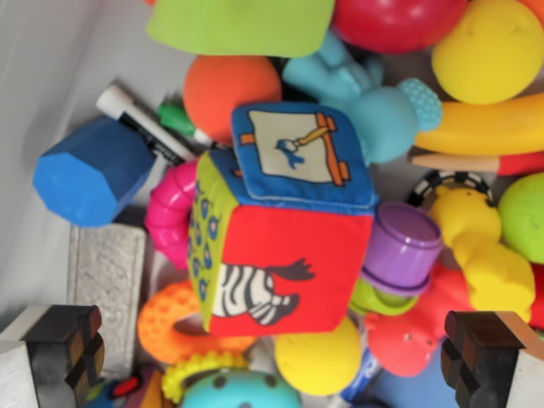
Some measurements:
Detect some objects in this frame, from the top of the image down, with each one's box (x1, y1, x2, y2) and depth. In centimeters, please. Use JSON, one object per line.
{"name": "yellow ball", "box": [432, 0, 544, 105], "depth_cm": 24.5}
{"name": "soft fabric cube", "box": [147, 0, 334, 58], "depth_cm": 21.3}
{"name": "blue rubber toy", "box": [282, 32, 443, 163], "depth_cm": 25.0}
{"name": "orange ball", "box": [184, 55, 281, 144], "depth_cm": 24.3}
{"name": "white black marker", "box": [96, 85, 196, 165], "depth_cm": 28.1}
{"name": "yellow toy banana", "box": [416, 94, 544, 156], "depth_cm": 27.3}
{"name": "soft fabric cube", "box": [188, 103, 377, 335], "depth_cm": 19.9}
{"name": "blue rubber toy", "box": [33, 118, 156, 227], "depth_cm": 25.1}
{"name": "pink ring toy", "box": [145, 162, 198, 269], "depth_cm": 27.9}
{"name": "yellow rubber duck", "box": [430, 185, 536, 321], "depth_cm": 26.0}
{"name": "purple plastic cup", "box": [361, 202, 443, 296], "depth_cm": 26.6}
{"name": "gray rectangular block", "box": [67, 224, 148, 379], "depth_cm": 30.2}
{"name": "orange teething ring", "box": [138, 280, 256, 365], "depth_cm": 30.4}
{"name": "yellow ball", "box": [275, 318, 362, 396], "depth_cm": 28.5}
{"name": "blue rubber toy", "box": [180, 371, 302, 408], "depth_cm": 30.7}

